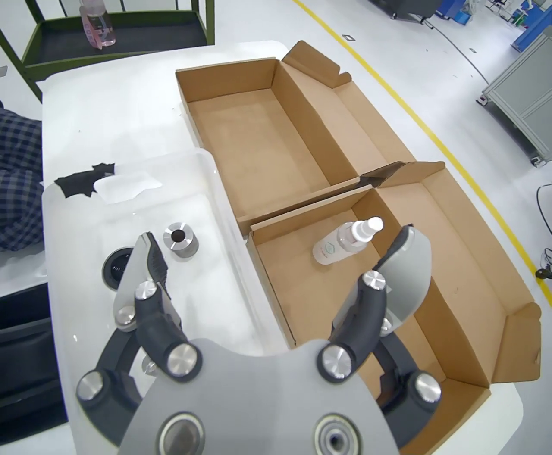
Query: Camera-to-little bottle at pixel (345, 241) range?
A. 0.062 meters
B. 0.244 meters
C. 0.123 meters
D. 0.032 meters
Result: B. 0.244 meters
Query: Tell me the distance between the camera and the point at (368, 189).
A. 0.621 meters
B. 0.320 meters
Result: B. 0.320 meters
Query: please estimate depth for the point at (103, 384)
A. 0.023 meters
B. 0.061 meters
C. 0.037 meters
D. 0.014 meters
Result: B. 0.061 meters
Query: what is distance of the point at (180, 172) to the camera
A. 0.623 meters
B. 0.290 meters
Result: B. 0.290 meters
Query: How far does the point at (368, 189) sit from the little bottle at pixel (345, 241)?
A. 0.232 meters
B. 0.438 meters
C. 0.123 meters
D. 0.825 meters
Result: C. 0.123 meters
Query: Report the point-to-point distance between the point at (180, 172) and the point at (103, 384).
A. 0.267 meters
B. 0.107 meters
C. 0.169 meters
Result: A. 0.267 meters
